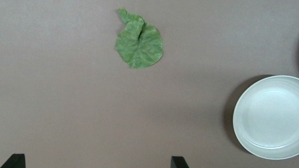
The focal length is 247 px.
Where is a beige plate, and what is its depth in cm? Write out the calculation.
Location: (275, 117)
Edges: (274, 76), (274, 159)
Apparent size = 159 - 76 = 83 px
Physical size ≈ 19.7 cm
Depth = focal length · physical size / apparent size = 247 · 19.7 / 83 = 58.6 cm
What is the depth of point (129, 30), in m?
0.565
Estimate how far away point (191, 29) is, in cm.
56.8
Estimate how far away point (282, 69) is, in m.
0.562
